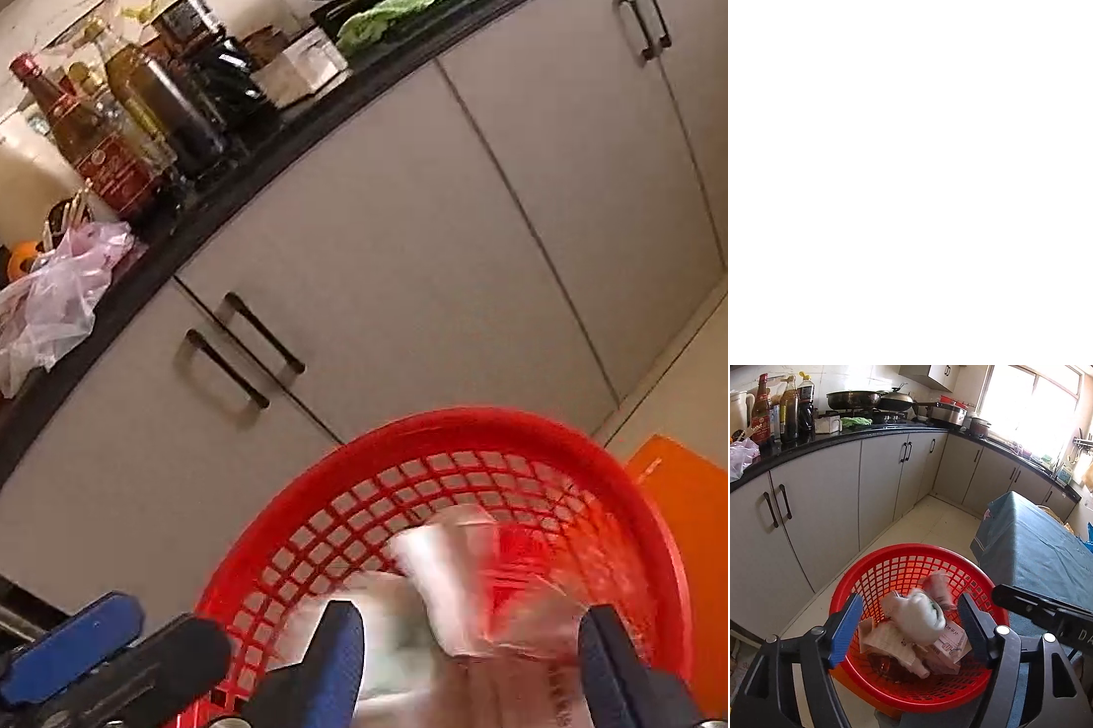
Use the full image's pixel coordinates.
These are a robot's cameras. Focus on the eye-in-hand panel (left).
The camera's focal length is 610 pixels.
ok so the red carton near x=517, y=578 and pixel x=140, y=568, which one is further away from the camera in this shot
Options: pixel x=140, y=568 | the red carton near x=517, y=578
pixel x=140, y=568
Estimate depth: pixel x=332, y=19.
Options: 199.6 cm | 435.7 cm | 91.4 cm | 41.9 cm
91.4 cm
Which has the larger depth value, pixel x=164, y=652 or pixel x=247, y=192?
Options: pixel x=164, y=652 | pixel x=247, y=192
pixel x=247, y=192
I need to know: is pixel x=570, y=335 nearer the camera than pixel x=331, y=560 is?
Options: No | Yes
No
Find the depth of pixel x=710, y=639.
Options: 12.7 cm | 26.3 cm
26.3 cm
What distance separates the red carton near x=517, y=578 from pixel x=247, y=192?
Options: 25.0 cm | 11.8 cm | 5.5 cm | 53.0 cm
53.0 cm
